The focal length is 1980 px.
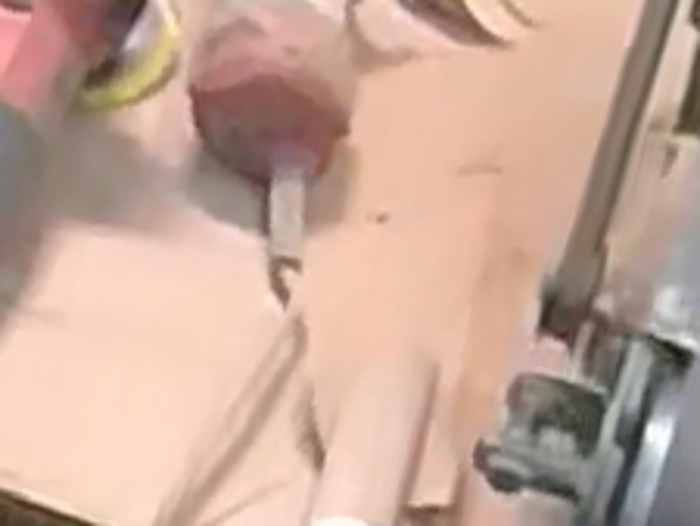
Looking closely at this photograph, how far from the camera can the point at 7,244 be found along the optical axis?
2.755 ft

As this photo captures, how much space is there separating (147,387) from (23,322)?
0.063 m

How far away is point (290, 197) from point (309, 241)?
0.076ft

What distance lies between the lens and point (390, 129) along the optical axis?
1.016 m

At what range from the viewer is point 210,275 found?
92.2 cm

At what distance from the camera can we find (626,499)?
1.682 ft

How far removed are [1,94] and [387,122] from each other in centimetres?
22.3

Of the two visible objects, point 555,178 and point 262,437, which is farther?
point 555,178

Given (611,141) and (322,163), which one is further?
(322,163)

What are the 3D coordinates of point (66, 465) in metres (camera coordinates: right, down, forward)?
(-0.118, 0.085, 0.831)

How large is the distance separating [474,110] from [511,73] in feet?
0.113

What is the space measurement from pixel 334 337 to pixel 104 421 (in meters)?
0.112

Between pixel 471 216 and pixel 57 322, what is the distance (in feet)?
0.688

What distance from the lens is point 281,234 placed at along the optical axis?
929mm

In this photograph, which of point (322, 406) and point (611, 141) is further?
point (322, 406)

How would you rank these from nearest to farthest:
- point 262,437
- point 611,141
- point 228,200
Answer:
1. point 611,141
2. point 262,437
3. point 228,200

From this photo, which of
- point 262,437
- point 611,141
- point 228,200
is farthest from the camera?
point 228,200

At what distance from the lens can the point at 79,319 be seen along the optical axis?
905mm

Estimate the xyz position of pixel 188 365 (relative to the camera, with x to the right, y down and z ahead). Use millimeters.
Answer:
(-72, 46, 883)

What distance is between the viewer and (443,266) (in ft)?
3.038

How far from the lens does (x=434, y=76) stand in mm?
1053

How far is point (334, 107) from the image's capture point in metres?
0.912

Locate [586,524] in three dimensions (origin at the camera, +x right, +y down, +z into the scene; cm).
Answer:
(6.1, 6.8, 52.1)
